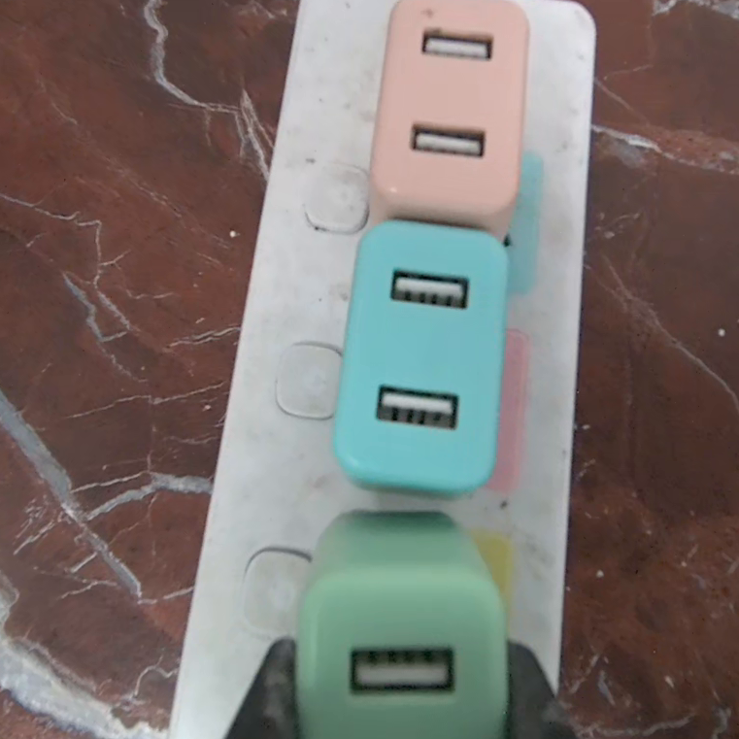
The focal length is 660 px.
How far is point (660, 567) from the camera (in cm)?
16.8
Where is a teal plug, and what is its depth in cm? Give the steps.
Location: (423, 359)
Edges: (344, 348), (503, 368)
Span in pixels = √((503 - 344)² + (368 - 348)²) = 160 px
Actual span ≈ 2.5 cm
Depth = focal length · actual span / span in pixels = 660 · 2.5 / 160 = 10.3 cm
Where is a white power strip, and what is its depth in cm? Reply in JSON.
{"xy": [292, 277], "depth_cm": 15.5}
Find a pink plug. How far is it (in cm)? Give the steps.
Location: (457, 107)
Edges: (378, 105), (524, 117)
Span in pixels = √((524 - 378)² + (117 - 105)²) = 146 px
Actual span ≈ 2.5 cm
Depth = focal length · actual span / span in pixels = 660 · 2.5 / 146 = 11.3 cm
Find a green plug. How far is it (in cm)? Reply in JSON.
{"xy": [394, 587], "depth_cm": 7.9}
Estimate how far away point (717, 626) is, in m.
0.164
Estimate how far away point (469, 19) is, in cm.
11.8
